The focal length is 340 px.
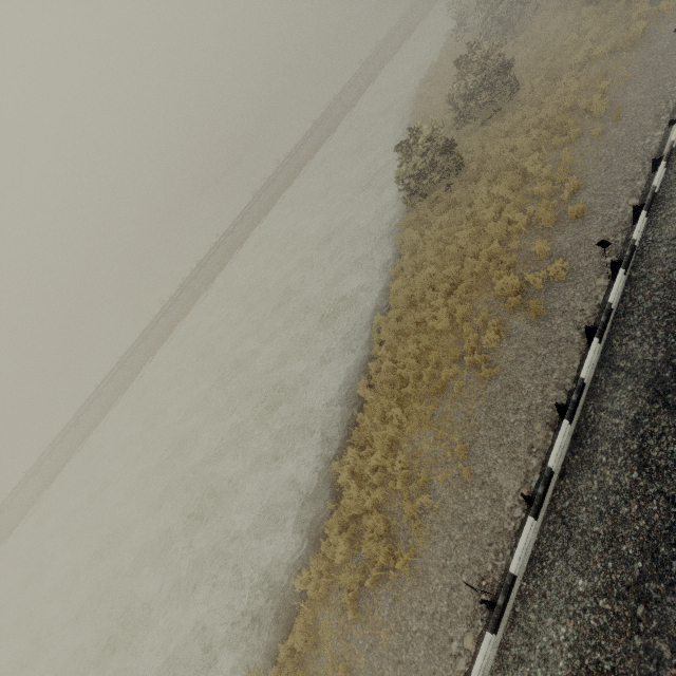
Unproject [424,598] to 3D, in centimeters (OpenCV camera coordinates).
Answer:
(186, 561, 729)

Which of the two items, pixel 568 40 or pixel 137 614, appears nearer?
pixel 137 614

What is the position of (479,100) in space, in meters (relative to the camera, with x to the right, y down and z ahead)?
(6.77, -11.39, 16.23)

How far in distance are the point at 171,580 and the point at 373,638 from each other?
30.7ft

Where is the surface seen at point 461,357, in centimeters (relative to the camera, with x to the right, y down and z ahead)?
(371, 59, 1018)

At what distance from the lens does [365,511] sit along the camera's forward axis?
926cm

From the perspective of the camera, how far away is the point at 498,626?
575 centimetres

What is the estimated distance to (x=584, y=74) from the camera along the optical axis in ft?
47.9

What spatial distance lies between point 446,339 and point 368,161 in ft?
62.0

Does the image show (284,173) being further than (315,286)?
Yes

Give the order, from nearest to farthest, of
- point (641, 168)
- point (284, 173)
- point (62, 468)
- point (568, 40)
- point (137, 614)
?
1. point (641, 168)
2. point (137, 614)
3. point (568, 40)
4. point (62, 468)
5. point (284, 173)

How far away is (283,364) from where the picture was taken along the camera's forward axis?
16484mm

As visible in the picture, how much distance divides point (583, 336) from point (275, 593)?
430 inches

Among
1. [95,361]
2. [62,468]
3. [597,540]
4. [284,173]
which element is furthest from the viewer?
[95,361]

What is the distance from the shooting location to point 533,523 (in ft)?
20.5

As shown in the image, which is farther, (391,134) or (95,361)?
(95,361)

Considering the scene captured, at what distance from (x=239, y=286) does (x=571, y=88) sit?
22.3 metres

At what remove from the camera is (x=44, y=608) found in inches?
679

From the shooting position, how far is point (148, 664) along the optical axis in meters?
11.3

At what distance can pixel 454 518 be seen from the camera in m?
7.81
